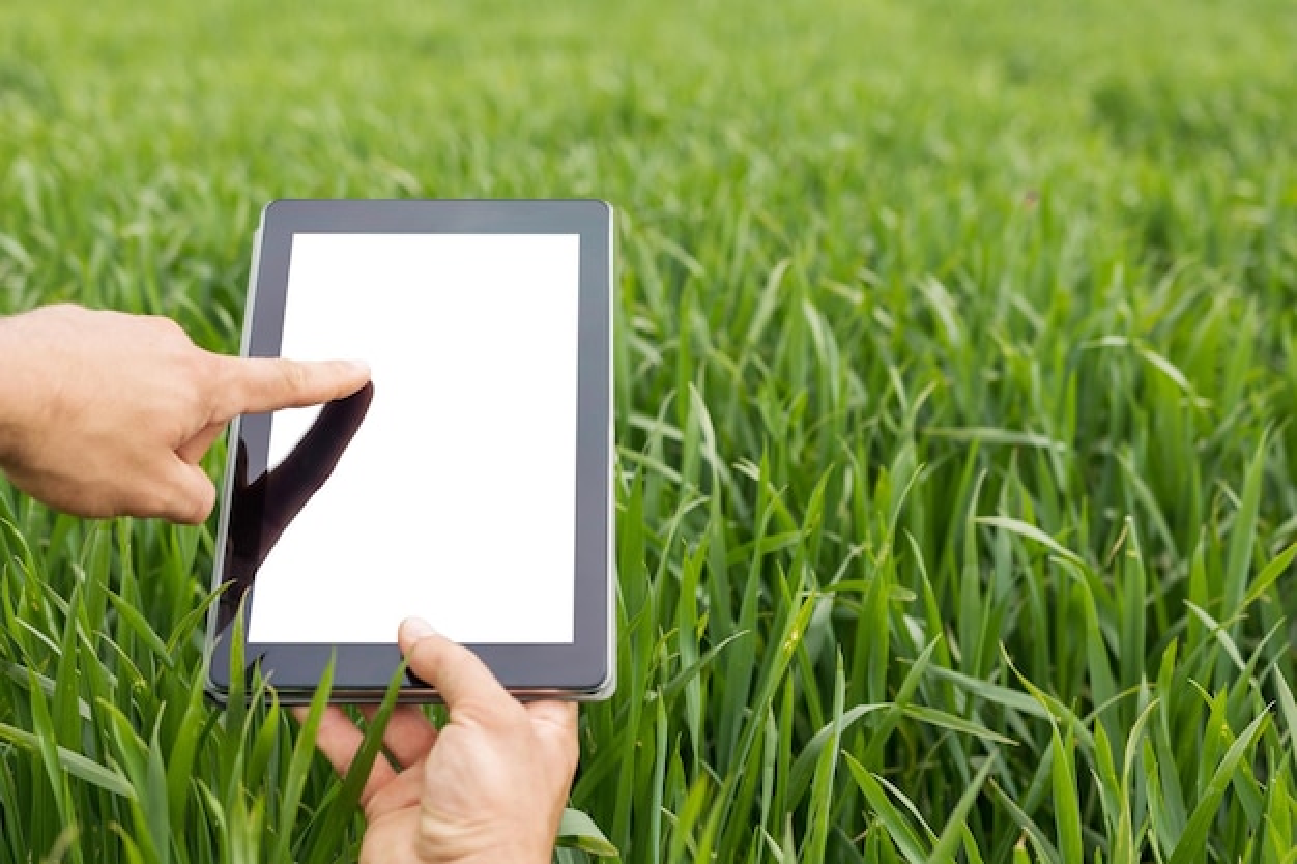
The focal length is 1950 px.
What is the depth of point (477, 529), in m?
0.812
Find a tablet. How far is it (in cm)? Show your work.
Position in the image: (427, 450)
Edge pixels: (378, 699), (469, 202)
Apparent size = sqrt((469 - 378)**2 + (699 - 202)**2) = 505 px
Actual size ~ 21.5 cm
Distance from the camera = focal length * actual size / apparent size = 1950 * 21.5 / 505 = 83.0 cm
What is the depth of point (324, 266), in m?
0.876
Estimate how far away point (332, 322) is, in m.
0.863
